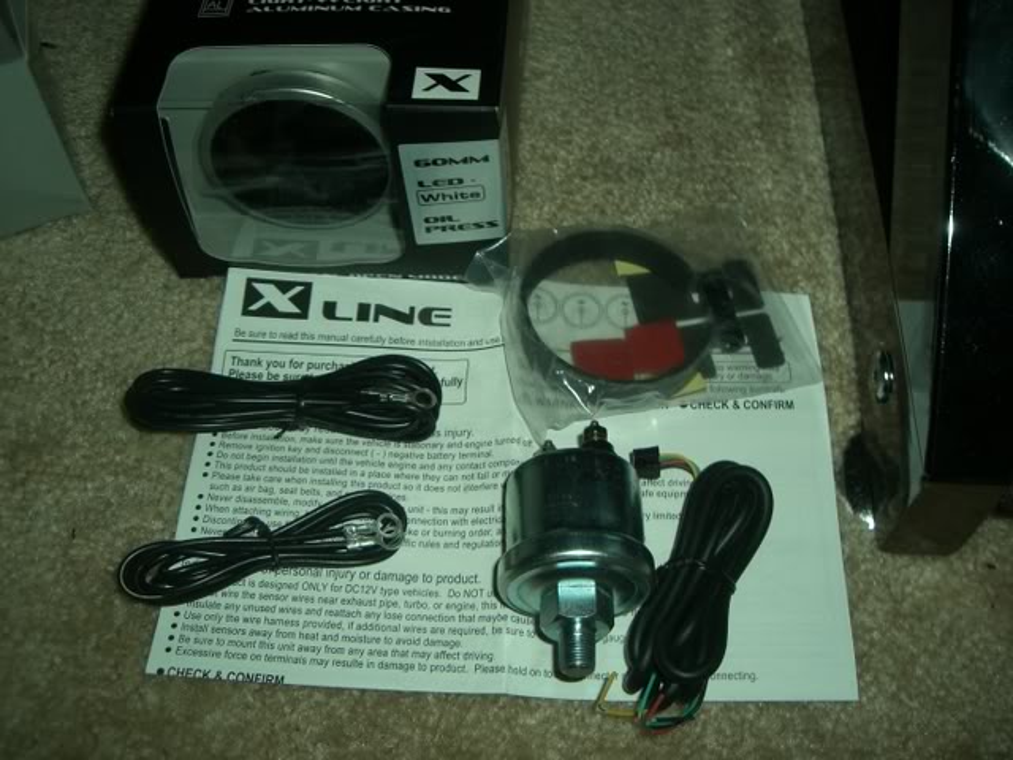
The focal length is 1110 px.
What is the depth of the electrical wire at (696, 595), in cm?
33.7
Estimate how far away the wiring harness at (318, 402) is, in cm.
36.9
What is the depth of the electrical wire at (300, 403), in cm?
36.9
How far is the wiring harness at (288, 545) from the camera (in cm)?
34.2
